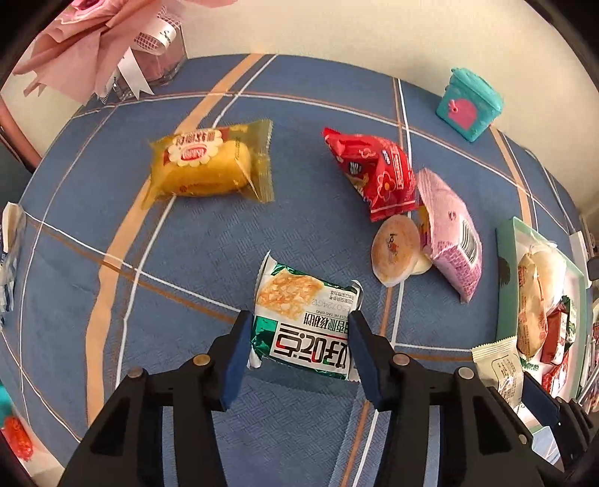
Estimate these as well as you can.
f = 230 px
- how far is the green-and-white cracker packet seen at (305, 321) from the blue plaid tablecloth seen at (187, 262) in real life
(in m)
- 0.100 m
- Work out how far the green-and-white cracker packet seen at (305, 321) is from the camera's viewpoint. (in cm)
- 11.3 cm
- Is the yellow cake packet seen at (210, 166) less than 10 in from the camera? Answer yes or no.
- yes
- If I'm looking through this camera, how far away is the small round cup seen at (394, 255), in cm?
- 14.3 cm
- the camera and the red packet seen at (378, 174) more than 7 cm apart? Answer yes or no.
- yes
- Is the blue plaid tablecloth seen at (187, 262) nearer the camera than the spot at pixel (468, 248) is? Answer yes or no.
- no
